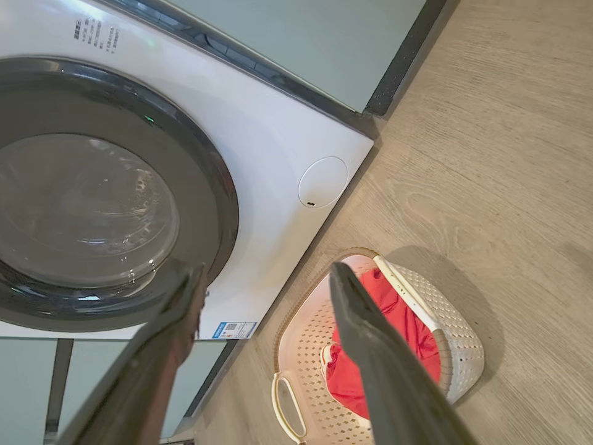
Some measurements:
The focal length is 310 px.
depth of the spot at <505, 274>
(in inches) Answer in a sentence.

Its depth is about 17 inches.

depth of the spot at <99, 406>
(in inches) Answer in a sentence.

Its depth is about 2 inches.

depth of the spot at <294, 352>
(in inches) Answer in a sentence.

Its depth is about 22 inches.

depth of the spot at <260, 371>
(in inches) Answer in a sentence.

Its depth is about 32 inches.

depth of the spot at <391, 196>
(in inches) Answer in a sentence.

Its depth is about 24 inches.

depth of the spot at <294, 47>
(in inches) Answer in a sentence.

Its depth is about 19 inches.

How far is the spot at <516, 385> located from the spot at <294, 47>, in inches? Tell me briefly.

22 inches

